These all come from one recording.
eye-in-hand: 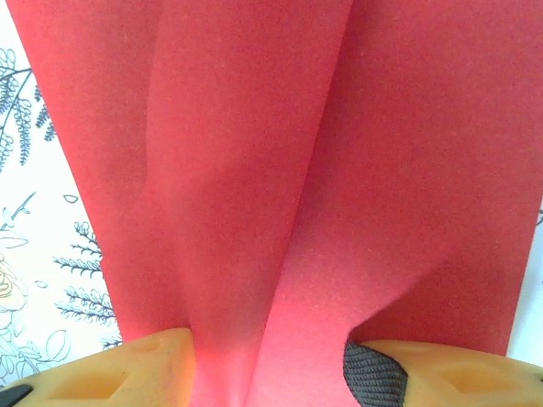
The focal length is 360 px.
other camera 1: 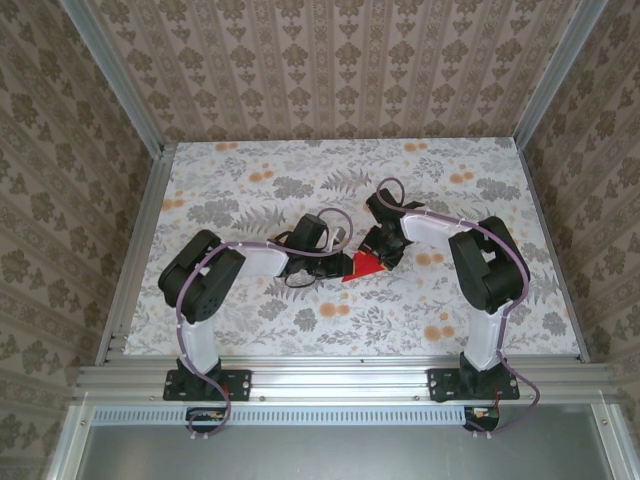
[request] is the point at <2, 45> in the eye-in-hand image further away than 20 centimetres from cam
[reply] no
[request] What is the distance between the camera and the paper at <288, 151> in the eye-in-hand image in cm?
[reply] 6.6 centimetres
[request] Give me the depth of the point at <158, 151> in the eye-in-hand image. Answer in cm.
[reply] 7.3 centimetres
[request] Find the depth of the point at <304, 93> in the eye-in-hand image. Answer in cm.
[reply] 6.0 centimetres
